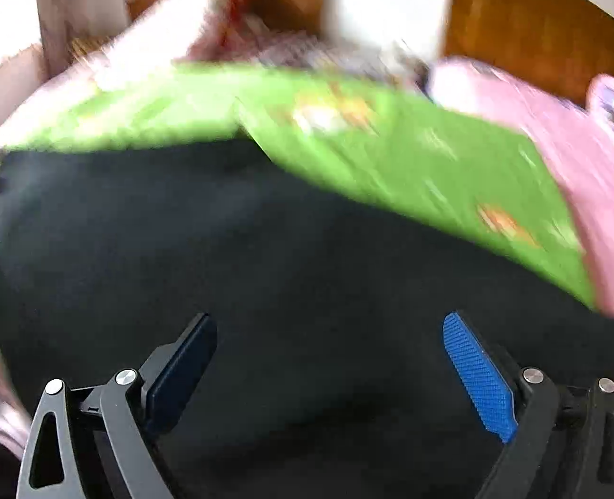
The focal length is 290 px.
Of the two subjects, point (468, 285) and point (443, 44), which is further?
point (443, 44)

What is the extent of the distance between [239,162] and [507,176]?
0.963 feet

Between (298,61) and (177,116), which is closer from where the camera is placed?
(177,116)

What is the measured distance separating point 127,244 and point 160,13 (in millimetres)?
1564

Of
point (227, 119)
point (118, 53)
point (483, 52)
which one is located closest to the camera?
point (227, 119)

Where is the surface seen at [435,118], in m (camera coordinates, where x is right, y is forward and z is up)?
(0.174, 0.348, 0.180)

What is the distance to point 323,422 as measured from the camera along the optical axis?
0.129m

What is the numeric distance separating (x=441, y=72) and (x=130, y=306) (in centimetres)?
119.9

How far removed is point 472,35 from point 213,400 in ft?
4.753

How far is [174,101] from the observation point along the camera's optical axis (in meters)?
0.380

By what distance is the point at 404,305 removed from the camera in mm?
163

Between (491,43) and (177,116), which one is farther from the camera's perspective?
(491,43)

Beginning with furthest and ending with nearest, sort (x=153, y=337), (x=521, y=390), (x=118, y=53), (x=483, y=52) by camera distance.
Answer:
(x=118, y=53) > (x=483, y=52) > (x=153, y=337) > (x=521, y=390)

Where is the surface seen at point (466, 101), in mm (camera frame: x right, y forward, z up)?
(437, 655, 411)

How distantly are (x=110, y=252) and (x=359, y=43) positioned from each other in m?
1.547

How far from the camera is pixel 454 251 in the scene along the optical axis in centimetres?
18.3

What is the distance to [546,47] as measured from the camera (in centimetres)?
71.9

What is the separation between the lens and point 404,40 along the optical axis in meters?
1.134

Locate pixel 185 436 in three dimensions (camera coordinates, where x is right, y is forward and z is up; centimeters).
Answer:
(-6.6, 12.2, -9.8)

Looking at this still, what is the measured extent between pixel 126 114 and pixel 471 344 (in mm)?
505

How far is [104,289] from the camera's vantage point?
16.7 cm

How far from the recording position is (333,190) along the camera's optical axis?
0.729 feet

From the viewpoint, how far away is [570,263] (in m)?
0.201
